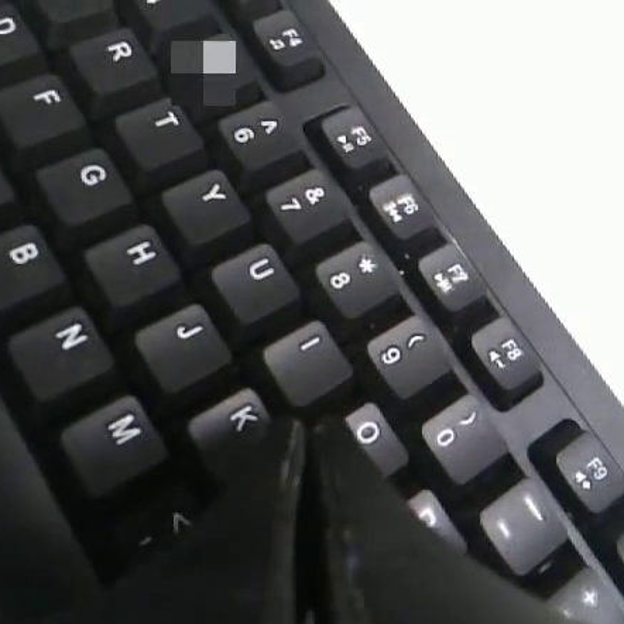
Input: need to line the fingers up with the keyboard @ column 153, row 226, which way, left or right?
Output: Left.
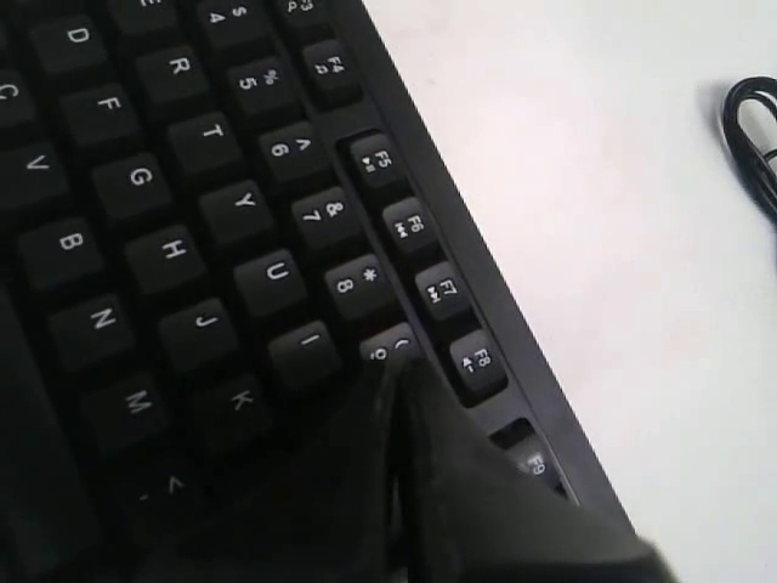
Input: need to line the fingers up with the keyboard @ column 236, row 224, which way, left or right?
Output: Left.
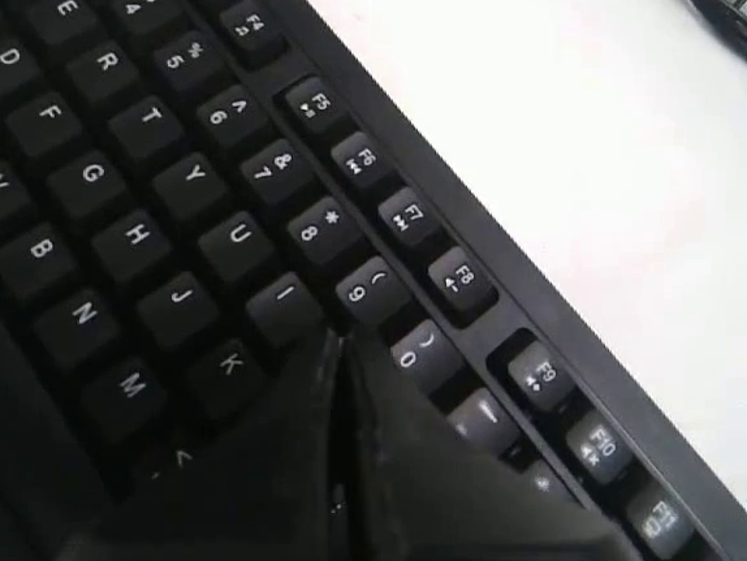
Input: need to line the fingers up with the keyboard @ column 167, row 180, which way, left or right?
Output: Left.
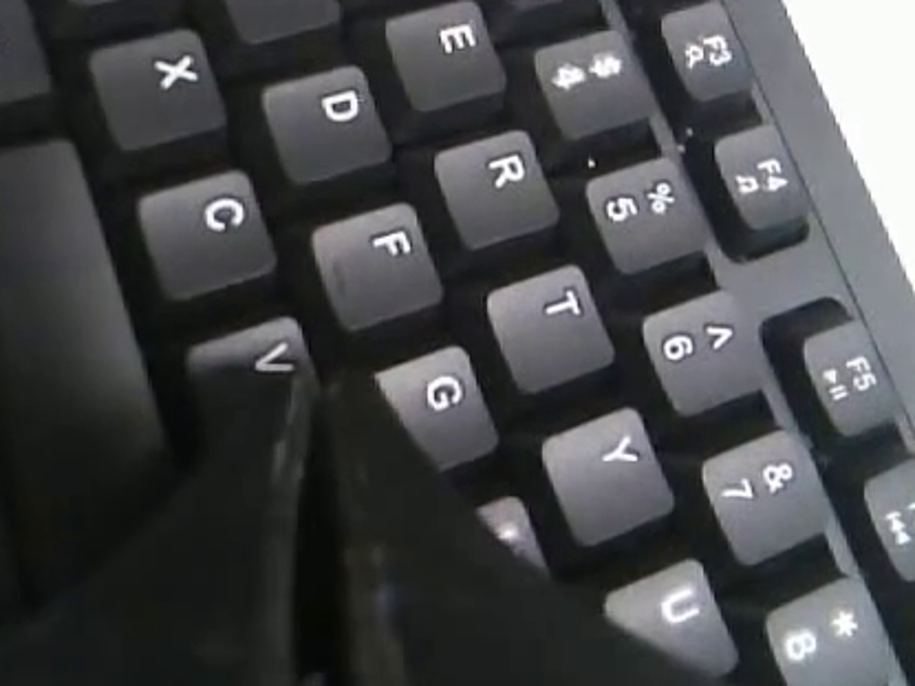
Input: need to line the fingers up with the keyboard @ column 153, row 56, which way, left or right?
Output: Left.
